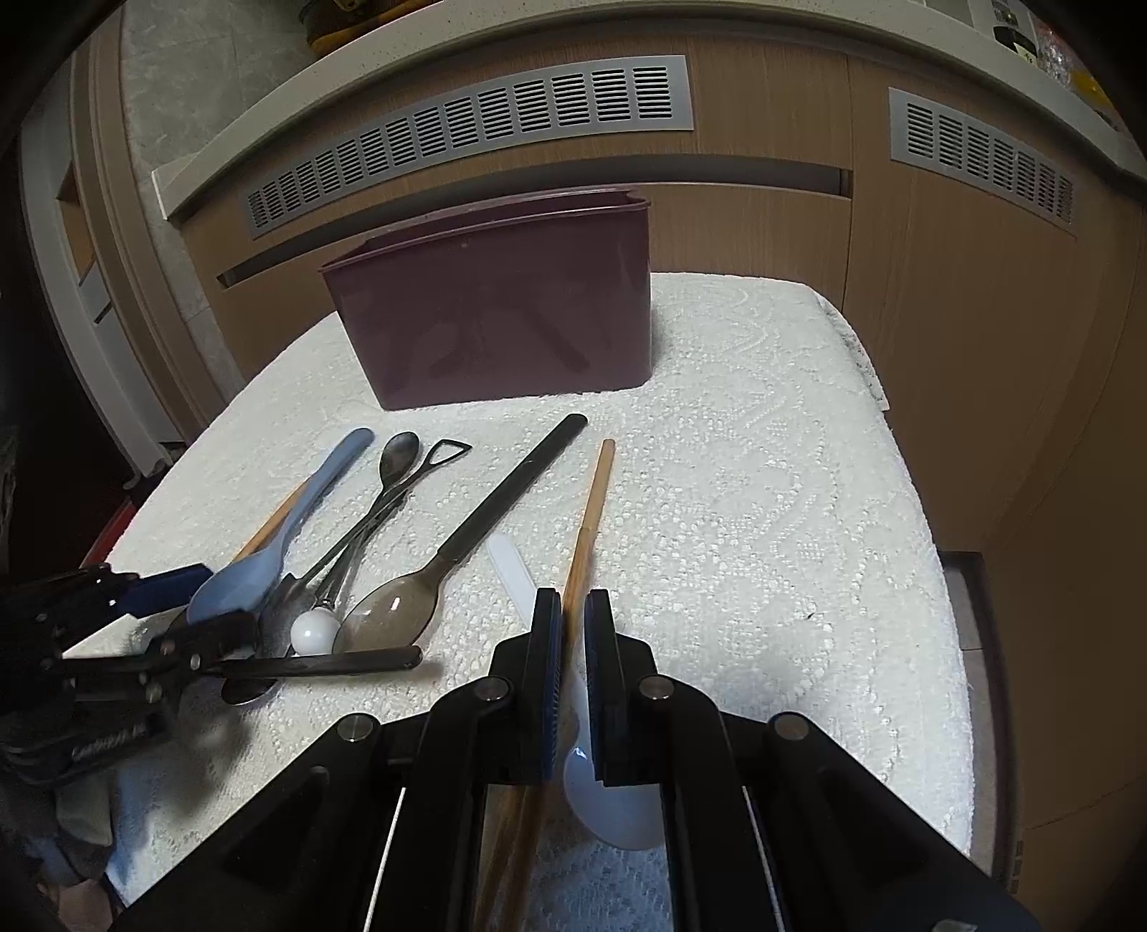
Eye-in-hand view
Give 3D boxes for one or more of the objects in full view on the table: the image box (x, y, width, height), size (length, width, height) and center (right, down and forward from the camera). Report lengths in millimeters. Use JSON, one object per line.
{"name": "metal spoon", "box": [290, 432, 130, 223], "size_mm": [133, 25, 16], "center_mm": [-99, 28, 186]}

